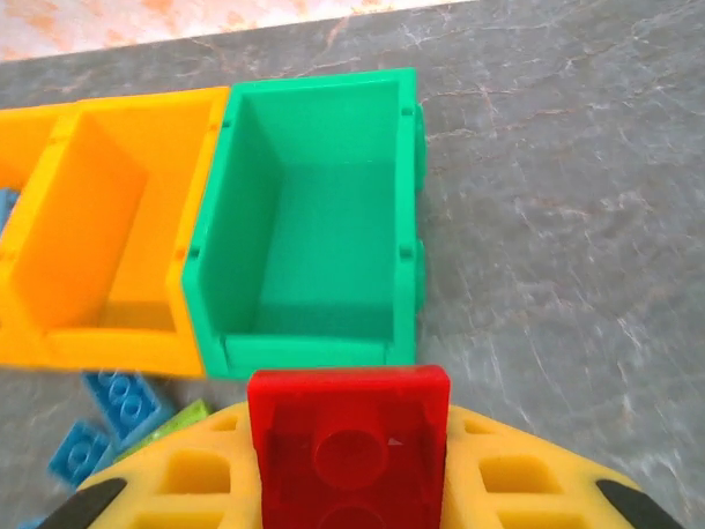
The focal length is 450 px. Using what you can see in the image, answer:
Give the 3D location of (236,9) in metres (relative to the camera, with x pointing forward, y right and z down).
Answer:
(0.450, -0.117, -0.257)

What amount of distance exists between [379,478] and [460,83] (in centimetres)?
34.9

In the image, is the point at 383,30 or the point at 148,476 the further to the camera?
the point at 383,30

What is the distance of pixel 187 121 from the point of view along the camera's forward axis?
31.4cm

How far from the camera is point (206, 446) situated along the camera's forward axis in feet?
0.239

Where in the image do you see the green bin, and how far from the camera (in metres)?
[308, 358], 0.245 metres

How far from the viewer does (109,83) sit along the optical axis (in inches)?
17.70

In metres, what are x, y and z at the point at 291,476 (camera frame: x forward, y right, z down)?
(0.064, -0.009, 0.030)

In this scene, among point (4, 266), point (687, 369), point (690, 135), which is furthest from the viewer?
point (690, 135)

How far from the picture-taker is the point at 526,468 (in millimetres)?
67

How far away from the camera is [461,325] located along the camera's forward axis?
0.277m

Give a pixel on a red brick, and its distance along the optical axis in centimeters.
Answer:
(348, 442), 6.7 centimeters

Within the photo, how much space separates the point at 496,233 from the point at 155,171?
0.890 feet

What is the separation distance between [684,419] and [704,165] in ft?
0.542

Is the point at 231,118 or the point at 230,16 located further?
the point at 230,16

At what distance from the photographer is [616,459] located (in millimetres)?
232

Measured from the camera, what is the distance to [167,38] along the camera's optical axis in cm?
48.4

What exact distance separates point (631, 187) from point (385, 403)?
11.64 inches

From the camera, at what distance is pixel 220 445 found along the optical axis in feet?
0.242
